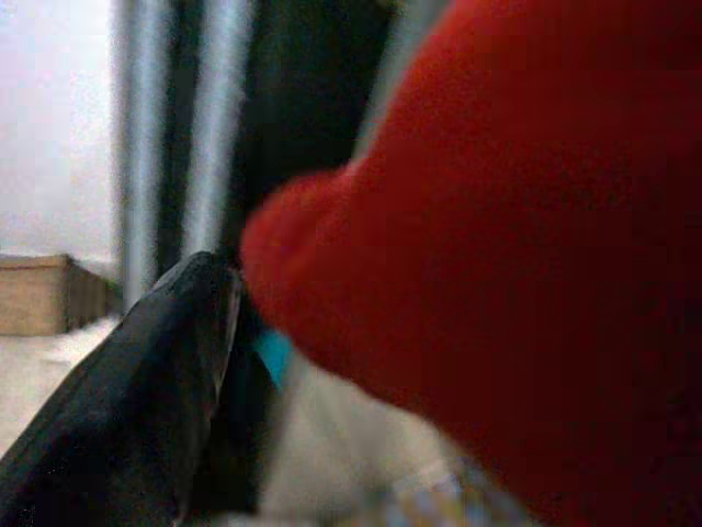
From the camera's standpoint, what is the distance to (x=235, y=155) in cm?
20.7

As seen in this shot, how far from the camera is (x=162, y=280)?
8.2cm

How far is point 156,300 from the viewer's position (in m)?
0.073

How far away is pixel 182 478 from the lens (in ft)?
0.227

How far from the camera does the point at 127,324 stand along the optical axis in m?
0.068

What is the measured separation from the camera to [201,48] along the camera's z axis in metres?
0.188

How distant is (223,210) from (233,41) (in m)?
0.076

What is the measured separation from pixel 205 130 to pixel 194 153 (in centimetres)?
1.6

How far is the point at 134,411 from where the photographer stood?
5.7 cm

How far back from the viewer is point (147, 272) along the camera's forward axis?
0.857 feet

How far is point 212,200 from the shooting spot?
0.214 m

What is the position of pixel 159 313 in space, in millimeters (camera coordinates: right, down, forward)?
(-29, 8, 69)

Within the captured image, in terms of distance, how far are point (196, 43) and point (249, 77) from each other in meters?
0.026

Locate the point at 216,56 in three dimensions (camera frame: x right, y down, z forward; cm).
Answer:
(-5.4, -8.3, 18.3)

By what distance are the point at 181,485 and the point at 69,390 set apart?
0.023 m

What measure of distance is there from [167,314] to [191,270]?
0.015m

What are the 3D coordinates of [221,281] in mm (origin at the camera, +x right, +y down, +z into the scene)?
(-24, 4, 85)
